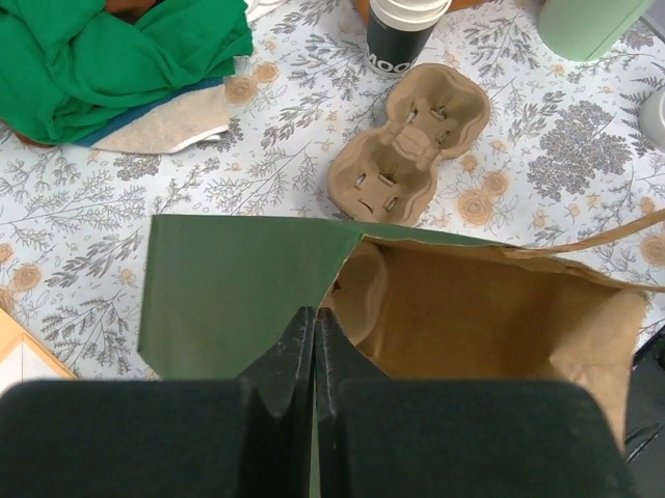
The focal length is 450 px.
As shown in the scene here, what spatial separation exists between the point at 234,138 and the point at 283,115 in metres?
0.07

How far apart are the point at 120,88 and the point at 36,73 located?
75 mm

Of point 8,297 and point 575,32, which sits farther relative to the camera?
point 575,32

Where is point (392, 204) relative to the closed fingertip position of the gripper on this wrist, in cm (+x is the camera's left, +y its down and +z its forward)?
(-7.2, -7.0, 35.8)

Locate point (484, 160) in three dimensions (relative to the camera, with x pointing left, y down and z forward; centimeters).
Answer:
(-18.3, -10.7, 54.2)

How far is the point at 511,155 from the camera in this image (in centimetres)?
54.7

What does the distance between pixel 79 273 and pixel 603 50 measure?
0.69 m

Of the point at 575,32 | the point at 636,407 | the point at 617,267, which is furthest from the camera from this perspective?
the point at 575,32

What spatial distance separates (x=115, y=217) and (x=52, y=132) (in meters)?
0.10

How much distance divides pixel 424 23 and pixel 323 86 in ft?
0.47

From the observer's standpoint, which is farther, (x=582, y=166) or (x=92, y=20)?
(x=582, y=166)

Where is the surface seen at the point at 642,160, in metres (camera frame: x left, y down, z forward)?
(-0.385, -0.110, 0.558)

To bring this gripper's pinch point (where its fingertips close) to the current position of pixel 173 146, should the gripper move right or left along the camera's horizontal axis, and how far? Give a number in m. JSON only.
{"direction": "left", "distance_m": 0.174}

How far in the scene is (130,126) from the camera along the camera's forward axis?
494 millimetres

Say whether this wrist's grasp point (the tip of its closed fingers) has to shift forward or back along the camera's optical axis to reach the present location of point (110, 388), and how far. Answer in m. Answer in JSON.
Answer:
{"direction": "back", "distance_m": 0.115}

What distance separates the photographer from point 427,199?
1.540 feet

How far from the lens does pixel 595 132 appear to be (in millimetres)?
564

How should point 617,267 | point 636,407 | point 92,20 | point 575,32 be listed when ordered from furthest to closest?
point 575,32
point 617,267
point 636,407
point 92,20

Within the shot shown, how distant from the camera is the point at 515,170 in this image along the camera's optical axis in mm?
542

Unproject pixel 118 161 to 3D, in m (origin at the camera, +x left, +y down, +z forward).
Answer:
(0.246, -0.101, 0.508)

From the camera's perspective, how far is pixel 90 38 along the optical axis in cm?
43.2

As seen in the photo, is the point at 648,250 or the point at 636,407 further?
the point at 648,250

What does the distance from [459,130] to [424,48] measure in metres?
0.15

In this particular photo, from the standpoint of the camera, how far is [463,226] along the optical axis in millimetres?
516

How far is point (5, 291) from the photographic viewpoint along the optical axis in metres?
0.46

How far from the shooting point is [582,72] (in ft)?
1.92

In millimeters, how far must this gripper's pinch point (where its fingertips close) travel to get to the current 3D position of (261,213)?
370
